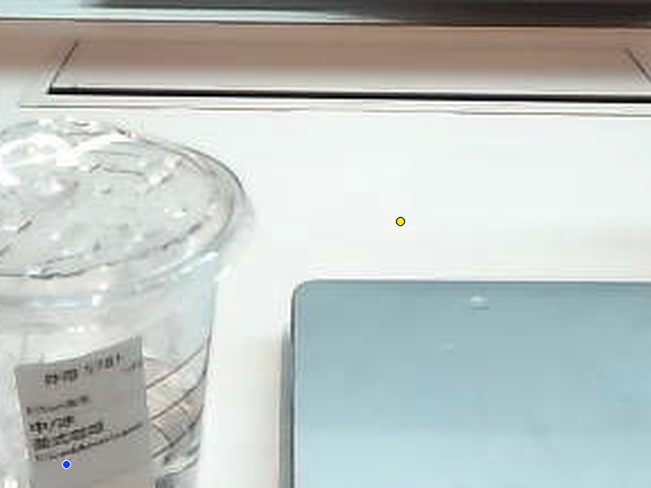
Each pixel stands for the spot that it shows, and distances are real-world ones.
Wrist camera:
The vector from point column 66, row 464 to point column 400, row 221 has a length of 24.6 cm.
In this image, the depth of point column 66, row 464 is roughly 28.2 cm.
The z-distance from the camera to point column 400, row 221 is 49.2 cm.
